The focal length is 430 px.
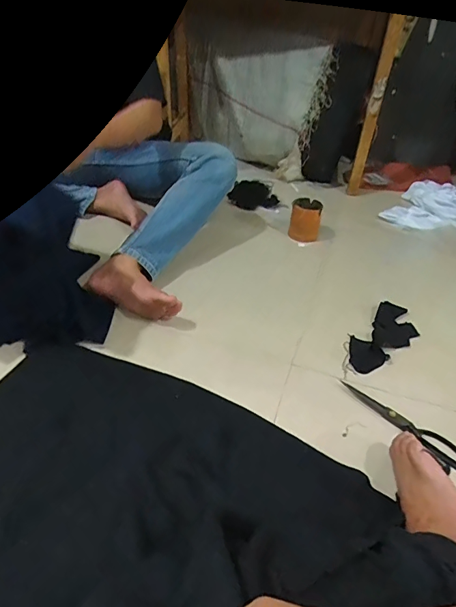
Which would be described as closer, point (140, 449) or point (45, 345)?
point (140, 449)

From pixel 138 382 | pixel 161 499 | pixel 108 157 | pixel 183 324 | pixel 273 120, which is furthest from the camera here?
pixel 273 120

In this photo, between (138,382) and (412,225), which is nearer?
(138,382)

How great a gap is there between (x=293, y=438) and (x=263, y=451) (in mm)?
60

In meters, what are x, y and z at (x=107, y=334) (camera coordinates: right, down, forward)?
(-0.232, 0.060, 0.832)

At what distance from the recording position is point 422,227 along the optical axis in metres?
1.21

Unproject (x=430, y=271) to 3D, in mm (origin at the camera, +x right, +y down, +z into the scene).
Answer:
(582, -91, 1245)

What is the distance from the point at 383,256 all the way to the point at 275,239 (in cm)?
35.1

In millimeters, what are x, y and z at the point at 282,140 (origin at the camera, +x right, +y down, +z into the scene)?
(164, -491, 1305)

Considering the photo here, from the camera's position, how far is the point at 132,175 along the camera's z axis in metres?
1.17

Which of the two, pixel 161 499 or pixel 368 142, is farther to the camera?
pixel 368 142

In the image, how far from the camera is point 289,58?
124.6 centimetres

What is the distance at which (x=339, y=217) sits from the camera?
50.08 inches

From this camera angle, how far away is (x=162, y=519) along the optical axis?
559 millimetres

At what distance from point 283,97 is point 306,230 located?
47.0 cm

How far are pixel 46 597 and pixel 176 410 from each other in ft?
0.98

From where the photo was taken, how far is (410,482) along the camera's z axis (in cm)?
58.2

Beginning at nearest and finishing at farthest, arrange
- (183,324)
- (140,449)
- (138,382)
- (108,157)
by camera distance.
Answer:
(140,449) < (138,382) < (183,324) < (108,157)

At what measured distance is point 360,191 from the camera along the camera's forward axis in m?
1.42

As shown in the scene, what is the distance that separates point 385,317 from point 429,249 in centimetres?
40.9

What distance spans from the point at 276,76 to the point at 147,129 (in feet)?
1.58

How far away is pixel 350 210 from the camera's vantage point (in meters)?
1.25

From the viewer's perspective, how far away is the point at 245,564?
41.9 cm
